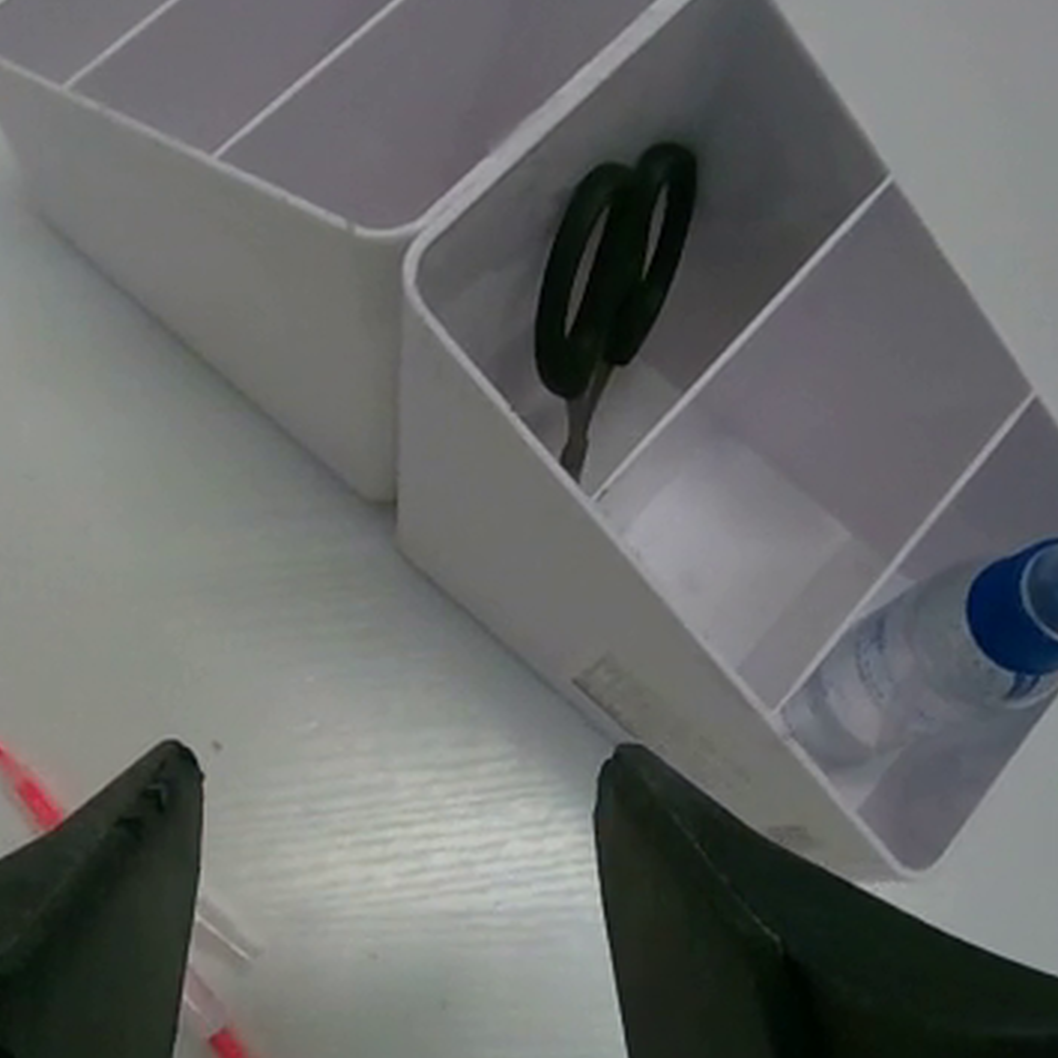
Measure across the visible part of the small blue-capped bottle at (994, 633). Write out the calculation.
Actual size ~ 2.9 cm
Edge pixels: (970, 566), (1021, 706)
Apparent size = sqrt((1021 - 970)**2 + (706 - 566)**2) = 149 px
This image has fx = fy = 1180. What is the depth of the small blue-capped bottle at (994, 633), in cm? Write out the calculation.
Depth = focal length * actual size / apparent size = 1180 * 2.9 / 149 = 23.0 cm
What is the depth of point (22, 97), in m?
0.270
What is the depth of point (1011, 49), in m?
0.376
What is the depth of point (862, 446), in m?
0.288
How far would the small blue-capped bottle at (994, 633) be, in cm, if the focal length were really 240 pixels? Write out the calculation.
Depth = focal length * actual size / apparent size = 240 * 2.9 / 149 = 4.7 cm
